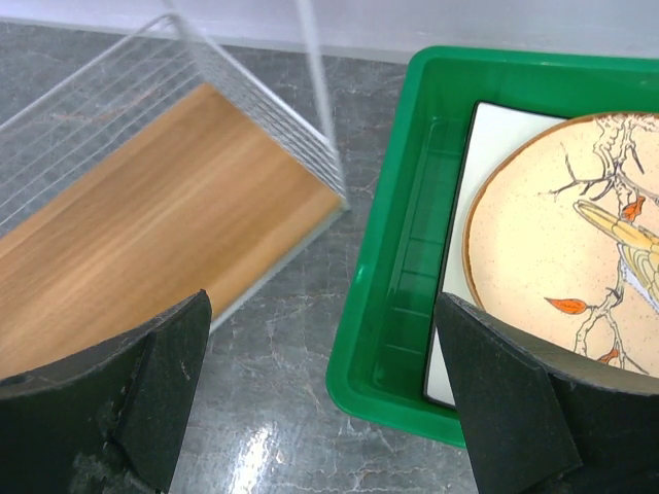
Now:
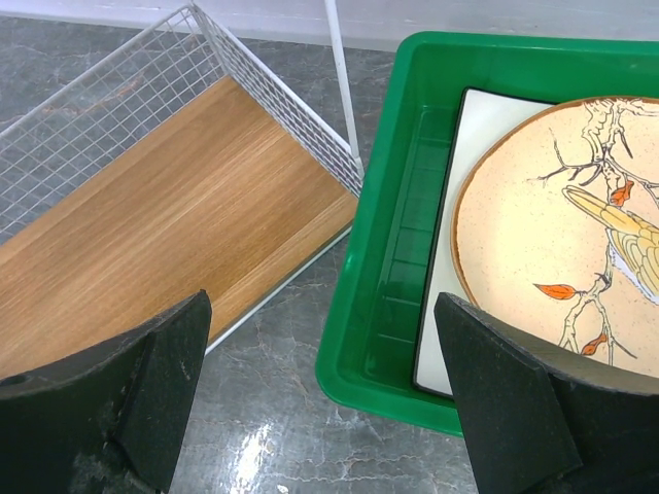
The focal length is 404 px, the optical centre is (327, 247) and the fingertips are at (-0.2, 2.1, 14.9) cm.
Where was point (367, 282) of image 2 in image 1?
[377, 293]
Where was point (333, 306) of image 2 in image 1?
[344, 316]
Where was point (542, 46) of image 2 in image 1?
[555, 62]
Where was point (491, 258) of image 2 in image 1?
[502, 272]
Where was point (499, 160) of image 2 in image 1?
[511, 173]
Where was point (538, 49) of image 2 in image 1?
[550, 65]
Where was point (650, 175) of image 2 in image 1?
out of view
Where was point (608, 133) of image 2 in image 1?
[619, 148]
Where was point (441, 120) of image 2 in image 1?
[451, 133]
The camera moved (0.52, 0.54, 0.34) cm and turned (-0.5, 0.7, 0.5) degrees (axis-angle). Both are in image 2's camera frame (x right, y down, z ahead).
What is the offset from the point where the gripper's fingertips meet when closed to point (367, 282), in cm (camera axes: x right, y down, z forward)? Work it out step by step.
Match in image 1: (377, 293)
Lens distortion: small
Corrected for the turn = (377, 293) rotated by (0.5, -0.7, -0.5) degrees = (372, 289)
Parallax in y = 289 - 282 = 7 px, too small to triangulate
Depth by eye ≈ 23.9 cm
Right of the camera = (x - centre x) × depth / focal length = (367 - 327) × 23.9 / 404 = 2.4 cm
Down from the camera = (y - centre y) × depth / focal length = (282 - 247) × 23.9 / 404 = 2.1 cm
From the fingertips = (right, down, depth) - fingertips = (2.4, 2.1, 23.9) - (-0.2, 2.1, 14.9) = (2.6, 0.0, 9.0) cm
Would closing now pinch that exact spot? no
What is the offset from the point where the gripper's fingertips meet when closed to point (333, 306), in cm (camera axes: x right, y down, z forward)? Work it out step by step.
Match in image 1: (344, 316)
Lens distortion: small
Corrected for the turn = (344, 316) rotated by (0.5, -0.7, -0.5) degrees = (340, 312)
Parallax in x = 340 - 333 = 7 px, too small to triangulate
Depth by eye ≈ 21.7 cm
Right of the camera = (x - centre x) × depth / focal length = (333 - 327) × 21.7 / 404 = 0.3 cm
Down from the camera = (y - centre y) × depth / focal length = (306 - 247) × 21.7 / 404 = 3.2 cm
From the fingertips = (right, down, depth) - fingertips = (0.3, 3.2, 21.7) - (-0.2, 2.1, 14.9) = (0.5, 1.1, 6.8) cm
Would closing now pinch that exact spot? no
